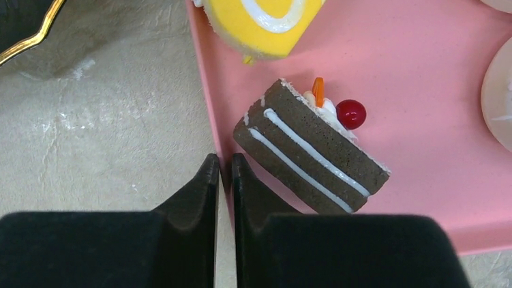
(1) In the actual world, the pink tray located at (400, 44) is how far from the chocolate slice located at (308, 154)?
Solution: 7.3cm
(2) From where this photo was taken, how far away is the chocolate slice?
Solution: 12.4cm
(3) What is the longest dimension of the chocolate slice?
Solution: 6.4cm
(4) how far away is the pink tray from the camera in this shot
Solution: 14.0cm
